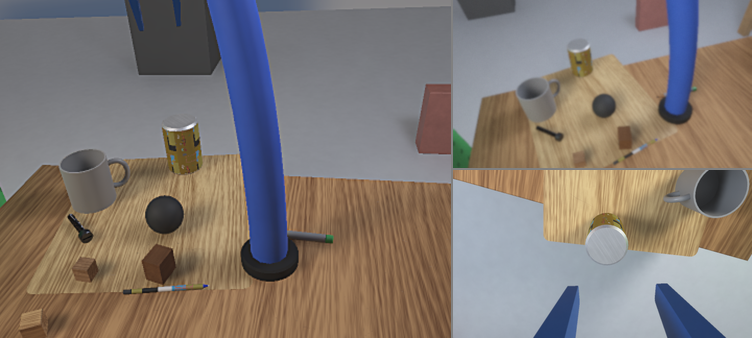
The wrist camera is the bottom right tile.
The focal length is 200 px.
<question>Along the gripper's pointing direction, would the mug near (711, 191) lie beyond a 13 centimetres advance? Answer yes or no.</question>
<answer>yes</answer>
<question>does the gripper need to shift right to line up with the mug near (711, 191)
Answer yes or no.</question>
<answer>yes</answer>
